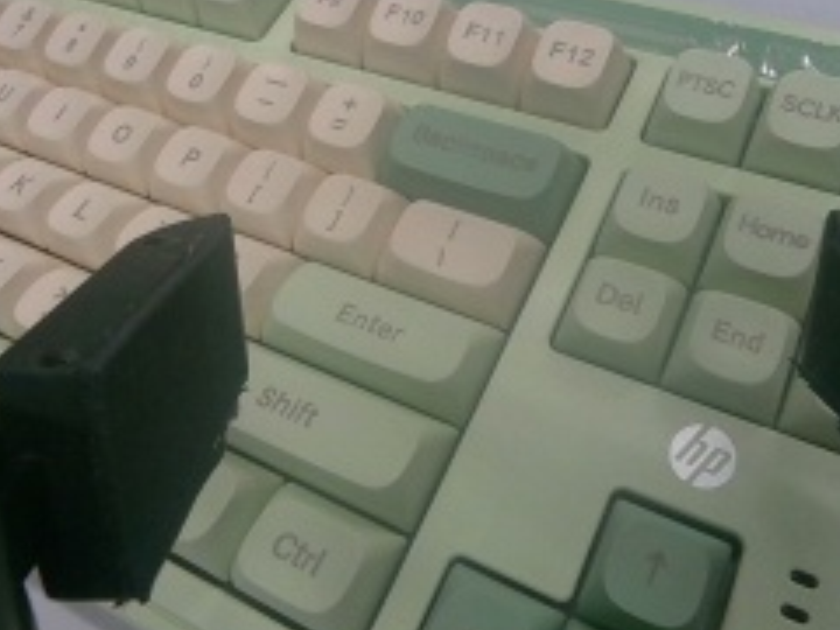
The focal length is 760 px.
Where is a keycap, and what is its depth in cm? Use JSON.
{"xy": [320, 558], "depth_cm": 11.1}
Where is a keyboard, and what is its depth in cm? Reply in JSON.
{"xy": [540, 488], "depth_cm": 11.6}
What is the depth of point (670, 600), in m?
0.102
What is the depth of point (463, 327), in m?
0.129
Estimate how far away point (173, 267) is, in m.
0.081
